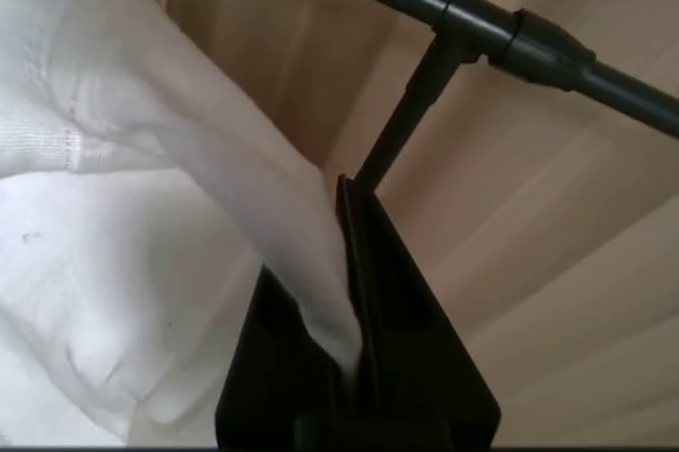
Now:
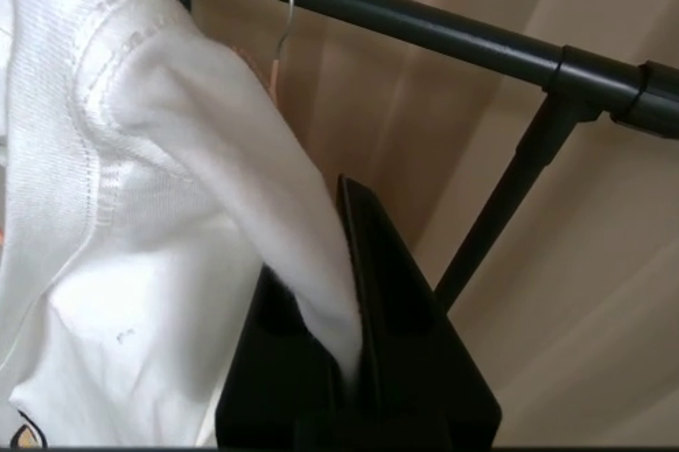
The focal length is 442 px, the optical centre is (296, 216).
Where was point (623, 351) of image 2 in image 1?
[486, 271]
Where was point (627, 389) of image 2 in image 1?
[487, 302]
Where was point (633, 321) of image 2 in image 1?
[496, 245]
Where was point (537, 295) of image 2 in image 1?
[420, 223]
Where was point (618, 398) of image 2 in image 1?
[479, 309]
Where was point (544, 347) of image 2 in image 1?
[424, 269]
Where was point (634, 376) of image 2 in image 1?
[493, 290]
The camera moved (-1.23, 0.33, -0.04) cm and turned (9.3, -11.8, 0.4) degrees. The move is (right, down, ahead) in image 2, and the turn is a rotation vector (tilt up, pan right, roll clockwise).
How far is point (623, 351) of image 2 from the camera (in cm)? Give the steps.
In image 1: (486, 271)
Lens distortion: small
Corrected for the turn = (486, 271) rotated by (-9.3, 11.8, -0.4) degrees = (617, 356)
Shift in x = 617 − 623 = -6 px, too small to triangulate
Depth by eye ≈ 59.8 cm
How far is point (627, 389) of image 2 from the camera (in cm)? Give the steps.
In image 1: (487, 302)
Lens distortion: small
Corrected for the turn = (487, 302) rotated by (-9.3, 11.8, -0.4) degrees = (622, 394)
Shift in x = 622 − 627 = -5 px, too small to triangulate
Depth by eye ≈ 64.1 cm
